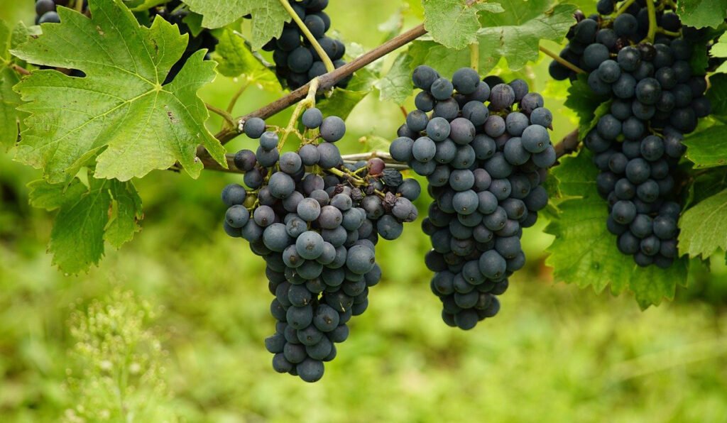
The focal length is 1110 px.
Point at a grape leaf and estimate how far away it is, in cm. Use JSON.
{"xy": [598, 245], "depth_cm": 65.7}
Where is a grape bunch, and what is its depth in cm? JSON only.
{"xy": [315, 235], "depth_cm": 52.5}
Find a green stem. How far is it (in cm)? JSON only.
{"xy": [299, 112], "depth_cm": 54.6}
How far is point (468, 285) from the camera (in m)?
0.604
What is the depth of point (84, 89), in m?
0.563
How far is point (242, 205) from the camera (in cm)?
54.7
